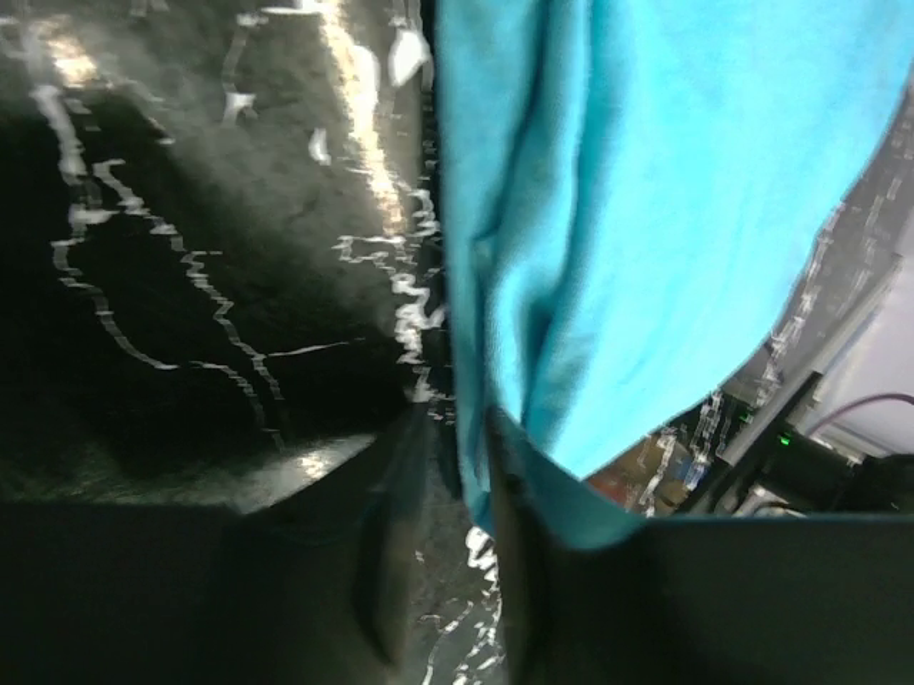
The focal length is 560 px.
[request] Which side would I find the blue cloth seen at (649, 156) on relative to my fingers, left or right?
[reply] Right.
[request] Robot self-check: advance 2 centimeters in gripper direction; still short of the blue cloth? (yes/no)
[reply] Yes.
